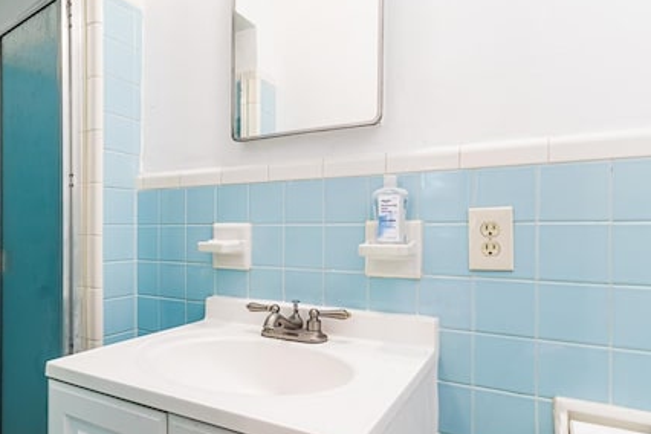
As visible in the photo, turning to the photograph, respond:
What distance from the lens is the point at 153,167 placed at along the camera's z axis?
1.32m

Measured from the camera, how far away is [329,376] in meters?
0.88

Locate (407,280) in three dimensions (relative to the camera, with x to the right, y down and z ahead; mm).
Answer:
(177, 142, 972)

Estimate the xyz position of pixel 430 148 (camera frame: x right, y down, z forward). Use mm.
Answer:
(224, -147, 975)

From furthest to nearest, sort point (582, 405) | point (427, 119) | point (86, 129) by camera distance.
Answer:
point (86, 129) > point (427, 119) > point (582, 405)

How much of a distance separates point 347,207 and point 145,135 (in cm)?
74

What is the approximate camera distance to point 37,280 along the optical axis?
132 cm

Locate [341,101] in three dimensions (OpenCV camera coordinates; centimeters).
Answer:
(3, -28, 106)

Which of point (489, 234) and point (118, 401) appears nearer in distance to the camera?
point (118, 401)

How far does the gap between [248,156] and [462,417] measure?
0.81 metres

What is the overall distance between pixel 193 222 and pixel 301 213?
0.36 m

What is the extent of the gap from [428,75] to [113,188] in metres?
0.94

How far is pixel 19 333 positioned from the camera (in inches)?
55.1

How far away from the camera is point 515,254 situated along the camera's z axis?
0.89m

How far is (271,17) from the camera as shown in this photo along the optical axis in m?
1.15

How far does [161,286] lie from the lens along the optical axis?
4.21 ft

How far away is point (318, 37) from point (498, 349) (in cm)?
83

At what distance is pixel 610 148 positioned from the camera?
2.72 feet

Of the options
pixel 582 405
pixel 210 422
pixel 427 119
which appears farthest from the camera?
pixel 427 119

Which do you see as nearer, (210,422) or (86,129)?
(210,422)

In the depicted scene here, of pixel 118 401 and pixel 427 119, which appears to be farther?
pixel 427 119

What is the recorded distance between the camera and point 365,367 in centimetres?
81

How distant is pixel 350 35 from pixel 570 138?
53 cm
